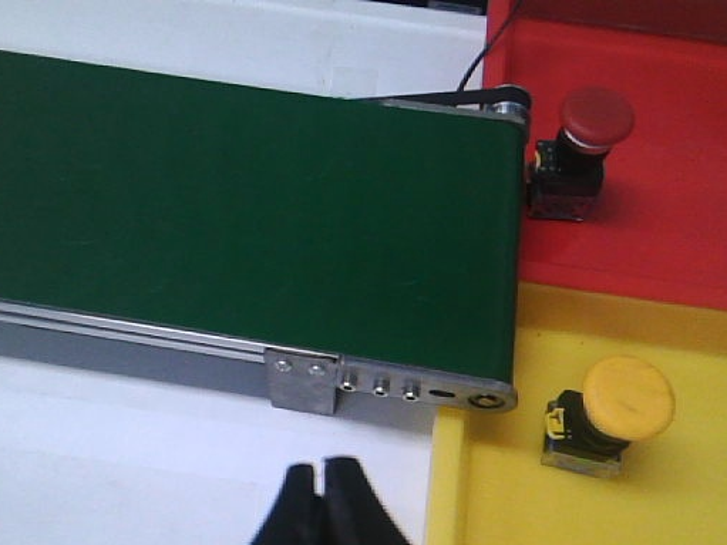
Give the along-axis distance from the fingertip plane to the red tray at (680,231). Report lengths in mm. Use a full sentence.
Moving straight along its axis, the tool tip reaches the level of the red tray at (680,231) after 320 mm.
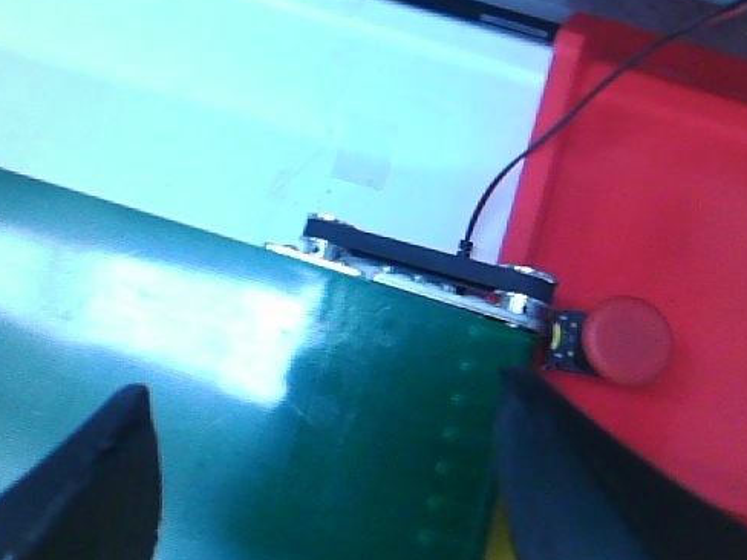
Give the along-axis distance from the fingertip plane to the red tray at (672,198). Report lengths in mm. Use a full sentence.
Moving straight along its axis, the tool tip reaches the level of the red tray at (672,198) after 294 mm.
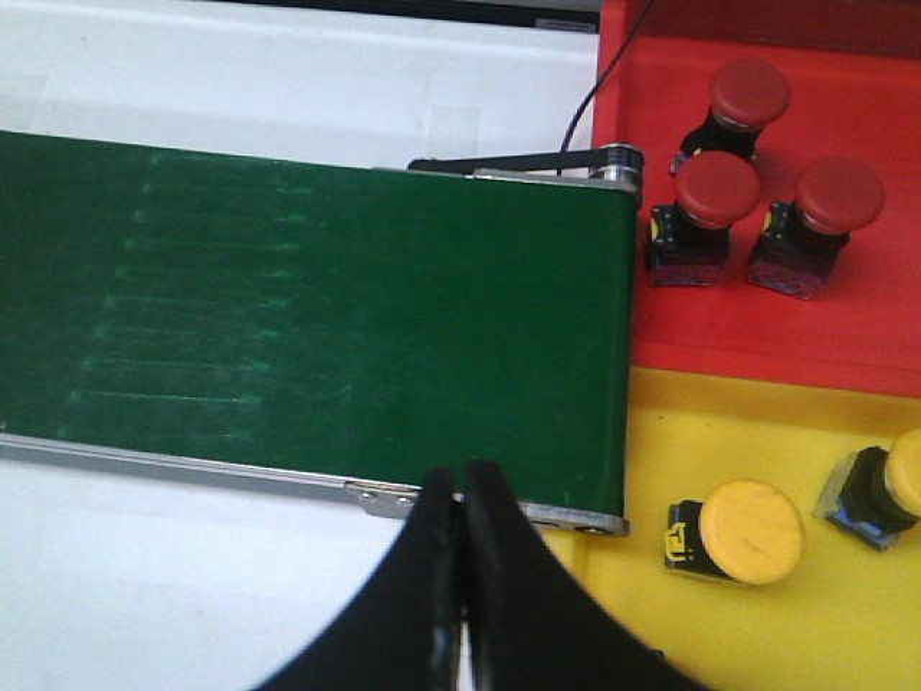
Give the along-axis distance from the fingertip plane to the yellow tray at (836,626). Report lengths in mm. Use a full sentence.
Moving straight along its axis, the tool tip reaches the level of the yellow tray at (836,626) after 155 mm.
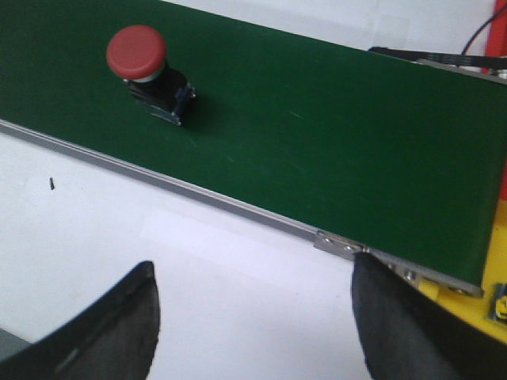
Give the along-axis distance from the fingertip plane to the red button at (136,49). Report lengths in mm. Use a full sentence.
Moving straight along its axis, the tool tip reaches the level of the red button at (136,49) after 150 mm.
